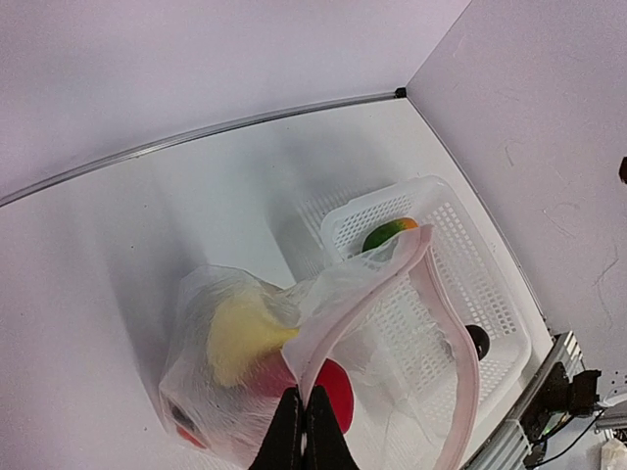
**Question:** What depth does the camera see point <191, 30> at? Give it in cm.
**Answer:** 35.5 cm

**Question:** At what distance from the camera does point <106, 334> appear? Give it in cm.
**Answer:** 35.7 cm

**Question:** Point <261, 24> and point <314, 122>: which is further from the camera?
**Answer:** Point <314, 122>

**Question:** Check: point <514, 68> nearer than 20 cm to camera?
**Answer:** Nope

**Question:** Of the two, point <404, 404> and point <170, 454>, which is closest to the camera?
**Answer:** Point <170, 454>

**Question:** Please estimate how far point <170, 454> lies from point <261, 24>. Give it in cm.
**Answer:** 57.6 cm

